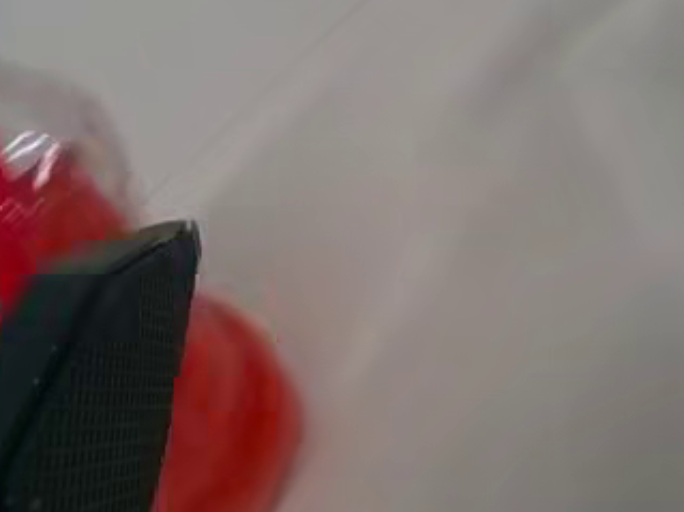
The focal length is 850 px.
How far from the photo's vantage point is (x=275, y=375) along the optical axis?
0.224m

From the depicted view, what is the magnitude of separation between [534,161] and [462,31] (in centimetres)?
6.6

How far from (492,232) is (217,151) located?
3.92 inches

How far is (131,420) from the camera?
82 millimetres

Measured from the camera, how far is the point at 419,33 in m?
0.292

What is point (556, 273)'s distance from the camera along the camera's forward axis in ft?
0.738

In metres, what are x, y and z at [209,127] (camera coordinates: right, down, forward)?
(-0.045, -0.044, 0.291)

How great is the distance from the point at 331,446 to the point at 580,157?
0.109 m

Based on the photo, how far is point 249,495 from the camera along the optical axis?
0.200 m

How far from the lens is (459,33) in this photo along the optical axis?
0.287 m

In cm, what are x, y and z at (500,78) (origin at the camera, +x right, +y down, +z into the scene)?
(5.2, -5.8, 27.1)

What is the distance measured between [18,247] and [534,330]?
0.437ft

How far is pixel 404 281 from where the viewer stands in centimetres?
23.7

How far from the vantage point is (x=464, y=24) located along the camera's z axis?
0.949ft

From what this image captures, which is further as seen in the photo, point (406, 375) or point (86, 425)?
point (406, 375)

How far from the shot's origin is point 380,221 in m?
0.250

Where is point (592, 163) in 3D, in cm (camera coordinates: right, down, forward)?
(7.4, -2.7, 24.2)

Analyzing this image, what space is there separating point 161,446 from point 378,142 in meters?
0.188

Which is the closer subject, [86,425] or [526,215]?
[86,425]

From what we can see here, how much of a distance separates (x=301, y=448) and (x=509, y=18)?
6.38 inches
